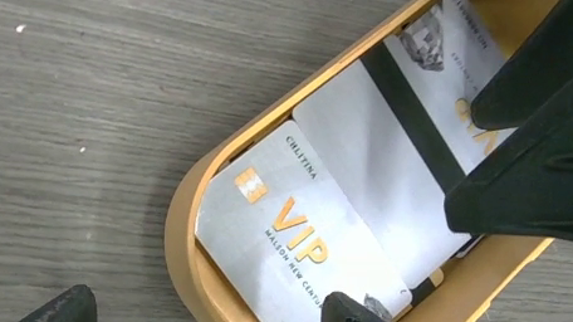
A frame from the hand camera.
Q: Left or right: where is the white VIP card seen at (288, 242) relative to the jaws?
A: right
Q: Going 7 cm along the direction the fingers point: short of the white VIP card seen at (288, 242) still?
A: no
